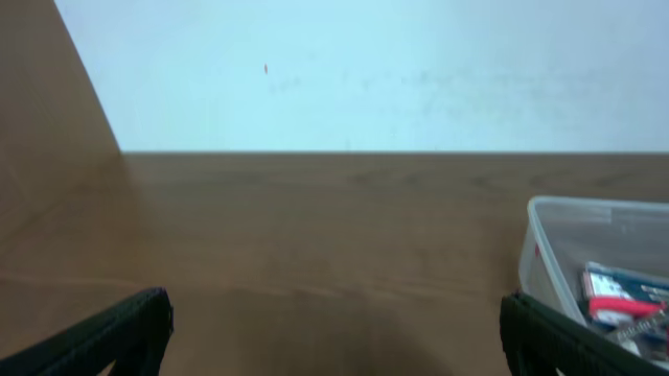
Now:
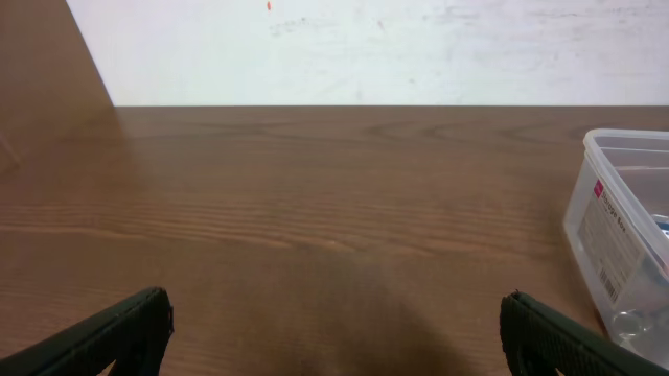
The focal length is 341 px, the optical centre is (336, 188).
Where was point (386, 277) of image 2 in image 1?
[371, 322]
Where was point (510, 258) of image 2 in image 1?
[474, 302]
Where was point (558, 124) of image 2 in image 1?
[522, 170]
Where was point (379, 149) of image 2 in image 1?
[365, 197]
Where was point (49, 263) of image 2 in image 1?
[78, 314]
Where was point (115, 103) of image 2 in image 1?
[122, 148]
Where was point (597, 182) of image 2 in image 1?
[536, 245]
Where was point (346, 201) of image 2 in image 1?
[336, 249]
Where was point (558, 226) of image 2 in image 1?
[515, 271]
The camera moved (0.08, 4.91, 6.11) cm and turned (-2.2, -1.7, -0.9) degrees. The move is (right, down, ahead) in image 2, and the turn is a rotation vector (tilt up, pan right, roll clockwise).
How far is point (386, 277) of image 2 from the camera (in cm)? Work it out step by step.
Match in image 1: (371, 322)
Lens distortion: small
Without the rotation = (371, 322) rotated by (2.2, 1.7, 0.9) degrees = (379, 308)
Parallax in y = 308 - 277 = 31 px
Pixels from centre = 308 - 188 = 120 px
Depth = (focal length * move down - pixels from centre * move ahead) / parallax = (341 * 4.91 - 120 * 6.11) / 31 = (1674.31 - 733.2) / 31 = 941.11 / 31 = 30.4 cm
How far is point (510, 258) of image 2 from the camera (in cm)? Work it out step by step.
Match in image 1: (474, 302)
Lens distortion: small
Without the rotation = (474, 302) rotated by (2.2, 1.7, 0.9) degrees = (482, 291)
Parallax in y = 291 - 258 = 33 px
Pixels from centre = 291 - 188 = 103 px
Depth = (focal length * move down - pixels from centre * move ahead) / parallax = (341 * 4.91 - 103 * 6.11) / 33 = (1674.31 - 629.33) / 33 = 1044.98 / 33 = 31.7 cm
